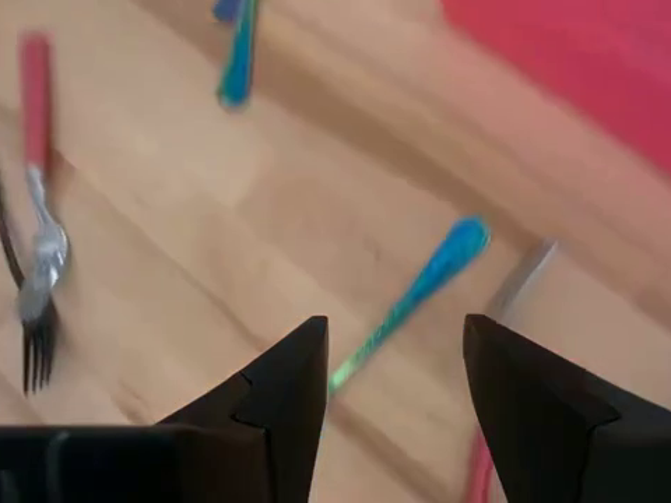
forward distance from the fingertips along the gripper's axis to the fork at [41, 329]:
6 in.
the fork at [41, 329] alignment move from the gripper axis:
Left 8 in, down 3 in.
